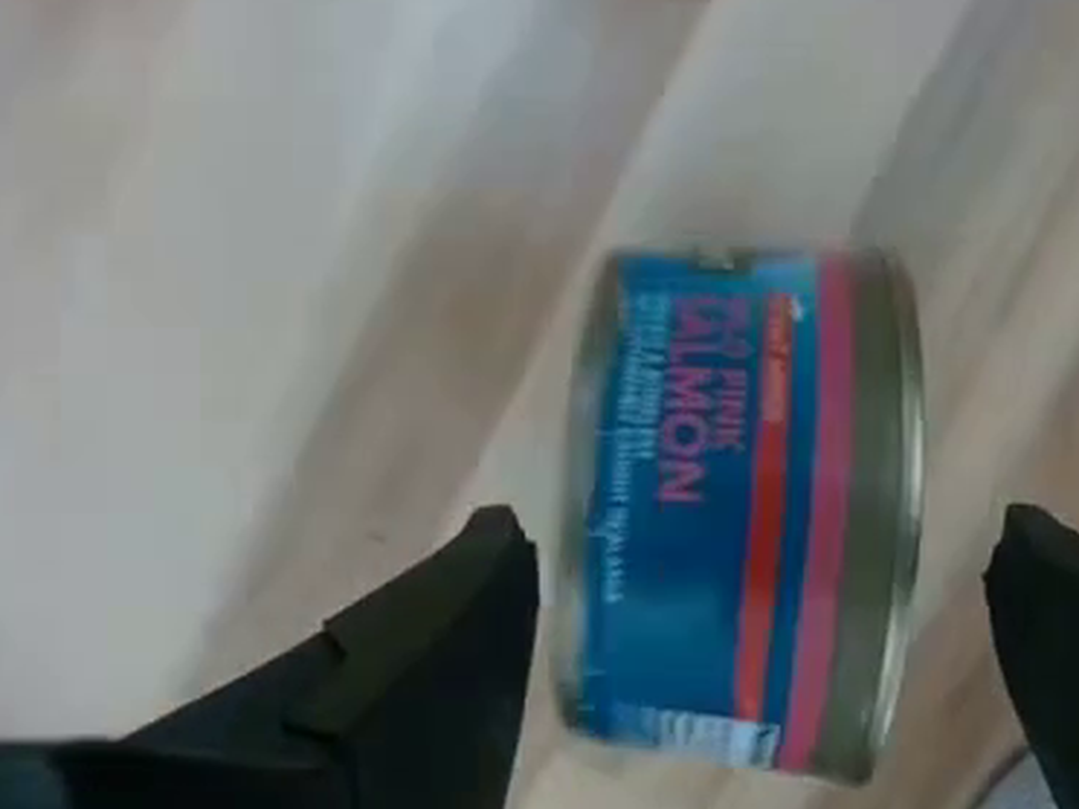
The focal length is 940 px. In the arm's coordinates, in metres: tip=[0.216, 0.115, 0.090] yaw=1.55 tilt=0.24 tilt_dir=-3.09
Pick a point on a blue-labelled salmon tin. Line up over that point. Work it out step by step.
Blue-labelled salmon tin: pixel (752, 517)
Where the gripper would land: (755, 544)
Error right in the picture ≈ -0.001 m
Error up in the picture ≈ 0.003 m
Picture right, in the arm's axes = (cos(yaw), sin(yaw)) = (cos(1.55), sin(1.55)) = (0.021, 1.000)
Picture up, in the arm's axes = (-sin(yaw), cos(yaw)) = (-1.000, 0.021)
Move = error right × picture right + error up × picture up = -0.001 × (0.021, 1.000) + 0.003 × (-1.000, 0.021) = (-0.003, -0.001) m
New position = tip + move = (0.216, 0.115) + (-0.003, -0.001) = (0.213, 0.114) m
Length of the move = √((-0.003)² + (-0.001)²) = 0.003 m
Lined up already (within 0.02 m)? 0.003 < 0.02, so yes
